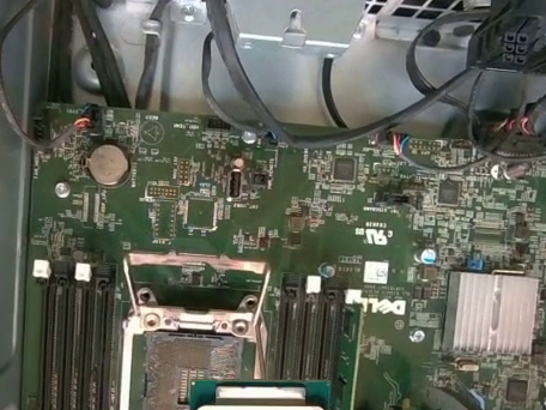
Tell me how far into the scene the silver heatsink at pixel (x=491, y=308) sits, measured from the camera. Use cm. ~25.2 centimeters
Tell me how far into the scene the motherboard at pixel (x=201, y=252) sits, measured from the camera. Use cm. ~25.5 centimeters
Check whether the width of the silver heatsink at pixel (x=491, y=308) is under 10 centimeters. yes
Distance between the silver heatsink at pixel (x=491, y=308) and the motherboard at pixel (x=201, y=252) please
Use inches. ~6.2 inches
